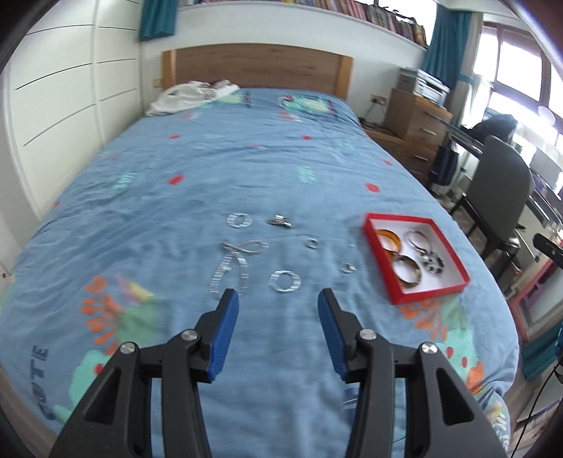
Prompt: How far into the scene is pixel <344, 66>, counting from the camera?
Response: It's roughly 1.301 m from the lens.

Prompt: Does pixel <191, 340> fall at a range of less than 0.1 m from the camera? Write 1 for yes and 0 for no.
Response: 1

Prompt: Quick one: depth of pixel <379, 234>?
Response: Maybe 0.443 m.

